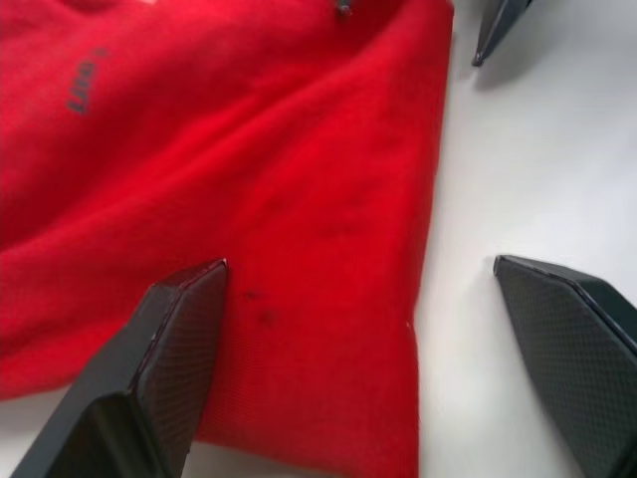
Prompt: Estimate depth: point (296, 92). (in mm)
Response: roughly 117 mm

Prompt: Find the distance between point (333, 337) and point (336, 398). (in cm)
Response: roughly 1.3 cm

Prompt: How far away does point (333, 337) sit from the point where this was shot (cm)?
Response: roughly 8.8 cm

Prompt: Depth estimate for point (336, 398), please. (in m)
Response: roughly 0.081 m

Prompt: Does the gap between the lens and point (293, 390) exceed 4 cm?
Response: yes

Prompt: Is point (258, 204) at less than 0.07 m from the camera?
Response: no

